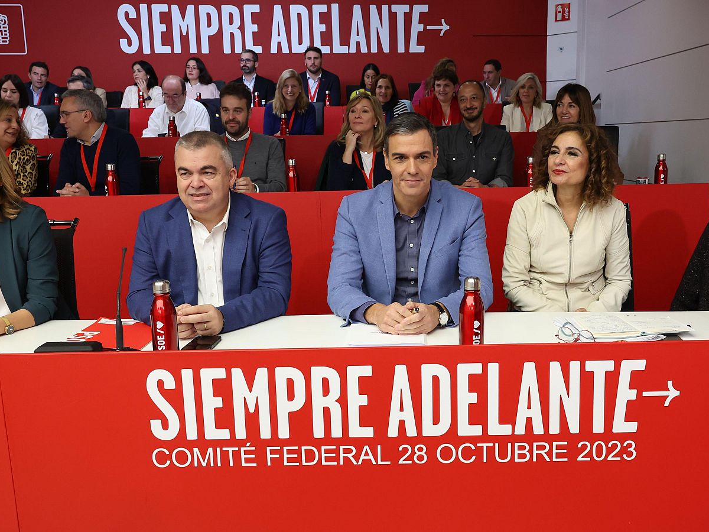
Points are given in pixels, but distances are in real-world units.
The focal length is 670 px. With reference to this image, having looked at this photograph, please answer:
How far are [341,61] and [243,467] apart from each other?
27.9ft

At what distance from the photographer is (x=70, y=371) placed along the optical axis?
58.9 inches

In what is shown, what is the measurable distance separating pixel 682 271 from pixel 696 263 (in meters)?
1.13

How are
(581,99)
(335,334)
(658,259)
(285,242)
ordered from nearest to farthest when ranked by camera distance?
(335,334) → (285,242) → (658,259) → (581,99)

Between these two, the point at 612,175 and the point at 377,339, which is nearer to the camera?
the point at 377,339

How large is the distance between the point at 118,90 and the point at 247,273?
807 centimetres

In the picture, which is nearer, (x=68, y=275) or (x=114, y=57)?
(x=68, y=275)

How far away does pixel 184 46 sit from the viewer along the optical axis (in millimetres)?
9254

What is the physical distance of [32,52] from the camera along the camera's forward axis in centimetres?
932

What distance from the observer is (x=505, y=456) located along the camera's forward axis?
150 centimetres

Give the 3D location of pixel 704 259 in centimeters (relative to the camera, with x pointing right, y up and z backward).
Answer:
(130, 3, -244)

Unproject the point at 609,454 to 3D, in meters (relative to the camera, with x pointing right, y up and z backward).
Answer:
(0.58, -0.42, -1.49)

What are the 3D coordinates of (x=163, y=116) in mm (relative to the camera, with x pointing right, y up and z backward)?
(-1693, 1333, -6041)

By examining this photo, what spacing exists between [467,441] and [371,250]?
933 millimetres

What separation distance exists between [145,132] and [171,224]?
4288 mm

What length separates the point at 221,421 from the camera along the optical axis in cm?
150

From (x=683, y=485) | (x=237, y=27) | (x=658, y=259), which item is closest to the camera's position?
(x=683, y=485)

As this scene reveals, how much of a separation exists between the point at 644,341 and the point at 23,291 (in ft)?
6.18

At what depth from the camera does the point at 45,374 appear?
150cm

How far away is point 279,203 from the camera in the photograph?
3.40 metres

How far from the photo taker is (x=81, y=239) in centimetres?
348

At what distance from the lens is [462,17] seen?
29.9ft

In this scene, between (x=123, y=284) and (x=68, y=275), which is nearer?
(x=68, y=275)
